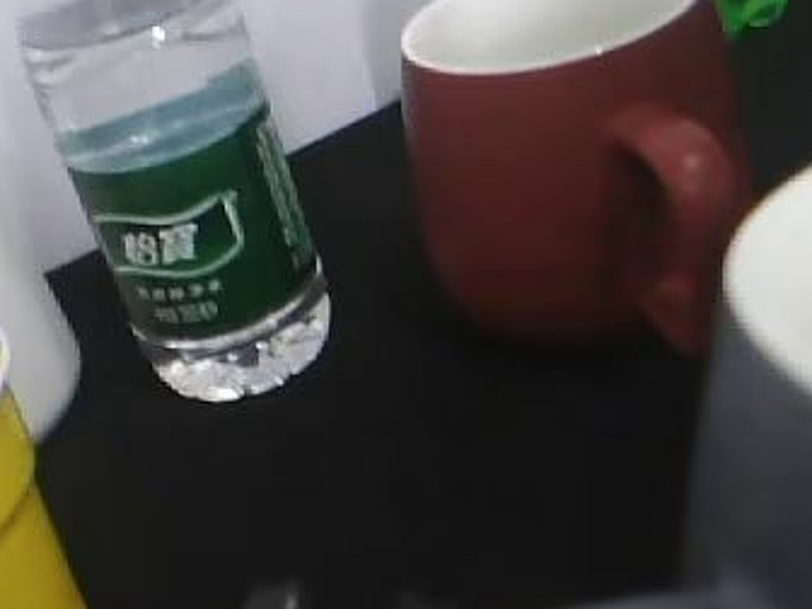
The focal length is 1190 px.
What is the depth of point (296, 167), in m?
0.464
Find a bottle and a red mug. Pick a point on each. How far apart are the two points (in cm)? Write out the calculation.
Bottle: pixel (138, 61), depth ~ 28.9 cm
Red mug: pixel (578, 155), depth ~ 27.4 cm
Difference across the image ~ 10.7 cm
Depth difference = 28.9 - 27.4 = 1.5 cm
Distance = sqrt(difference across the image**2 + depth difference**2) = sqrt(10.7**2 + 1.5**2) = 10.8 cm
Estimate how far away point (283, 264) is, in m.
0.326
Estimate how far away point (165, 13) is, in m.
0.288
